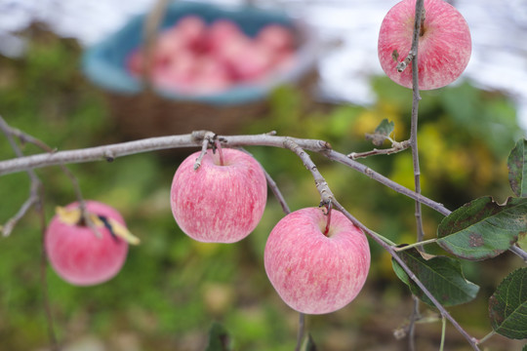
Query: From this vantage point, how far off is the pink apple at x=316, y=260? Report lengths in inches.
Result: 22.8 in
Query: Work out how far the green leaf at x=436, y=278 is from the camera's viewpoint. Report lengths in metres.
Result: 0.584 m
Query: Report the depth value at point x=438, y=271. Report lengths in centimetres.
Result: 58.3 cm
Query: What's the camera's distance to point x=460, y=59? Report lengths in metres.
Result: 0.583 m
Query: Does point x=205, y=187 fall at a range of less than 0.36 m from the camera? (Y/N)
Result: N
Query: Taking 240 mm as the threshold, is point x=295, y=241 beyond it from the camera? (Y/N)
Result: Y
